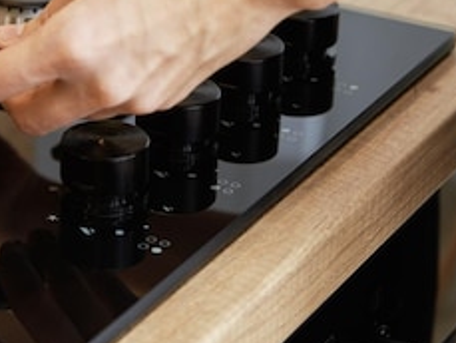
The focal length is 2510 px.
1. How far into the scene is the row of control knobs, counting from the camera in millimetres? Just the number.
984
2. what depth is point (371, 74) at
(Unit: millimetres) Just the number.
1063
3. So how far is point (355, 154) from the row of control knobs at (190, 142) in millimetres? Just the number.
73
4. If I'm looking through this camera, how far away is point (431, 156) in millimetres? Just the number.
1023
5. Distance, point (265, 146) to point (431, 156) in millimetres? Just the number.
73
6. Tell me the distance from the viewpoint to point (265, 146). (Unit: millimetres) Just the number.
1005
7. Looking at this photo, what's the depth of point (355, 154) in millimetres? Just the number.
1006
